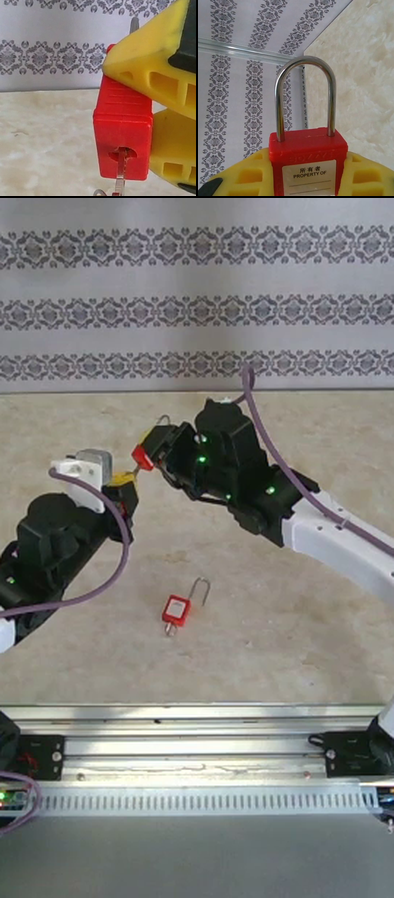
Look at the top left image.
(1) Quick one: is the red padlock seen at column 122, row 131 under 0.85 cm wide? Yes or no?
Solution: no
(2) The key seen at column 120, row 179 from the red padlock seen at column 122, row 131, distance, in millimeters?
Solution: roughly 16 mm
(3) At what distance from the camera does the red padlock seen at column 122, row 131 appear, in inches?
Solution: roughly 4.1 in
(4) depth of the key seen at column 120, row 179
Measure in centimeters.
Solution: roughly 10.3 cm
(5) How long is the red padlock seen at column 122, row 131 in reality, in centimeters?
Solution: roughly 3.2 cm
